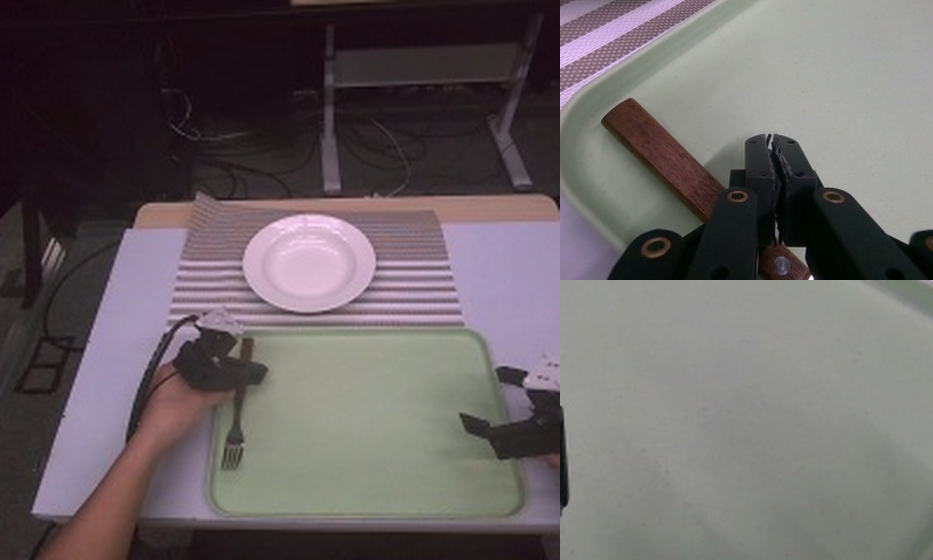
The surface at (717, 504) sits 0.141 m from the camera.
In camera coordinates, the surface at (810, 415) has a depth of 0.162 m.
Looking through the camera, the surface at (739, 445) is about 0.154 m away.
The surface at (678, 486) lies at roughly 0.143 m from the camera.
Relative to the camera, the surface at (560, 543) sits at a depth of 0.131 m.
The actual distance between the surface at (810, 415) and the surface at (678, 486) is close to 0.054 m.
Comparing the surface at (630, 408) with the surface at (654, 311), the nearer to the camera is the surface at (630, 408).
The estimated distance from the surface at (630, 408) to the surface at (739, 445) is 0.043 m.
